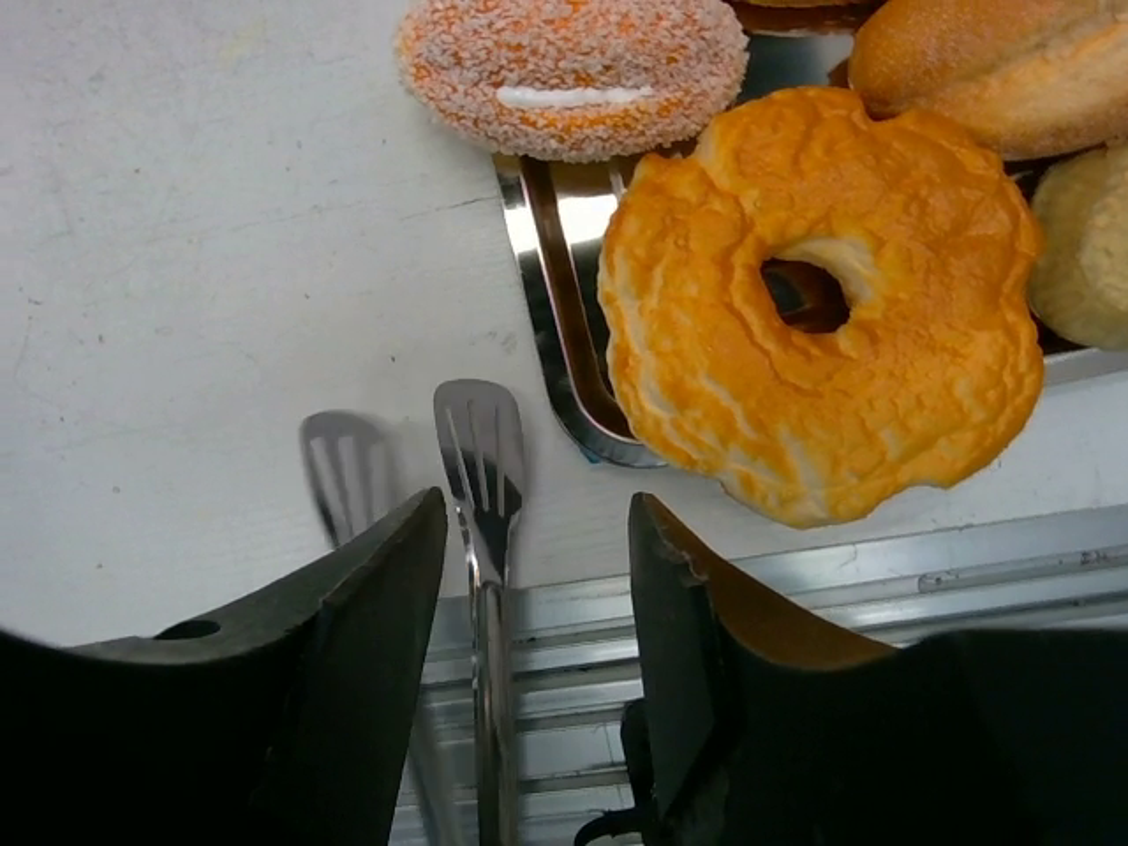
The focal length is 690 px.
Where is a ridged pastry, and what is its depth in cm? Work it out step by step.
Position in the image: (813, 427)
Opposite edges: (817, 88), (824, 522)
Size in pixels = sqrt((824 - 817)**2 + (522 - 88)**2) = 434 px
True size ~ 13.7 cm
Distance from the camera = focal length * true size / size in pixels = 690 * 13.7 / 434 = 21.8 cm
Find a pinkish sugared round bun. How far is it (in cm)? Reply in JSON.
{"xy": [557, 80], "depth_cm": 20.5}
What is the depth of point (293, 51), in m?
0.265
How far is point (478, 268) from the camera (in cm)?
27.0
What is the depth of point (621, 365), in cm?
23.6
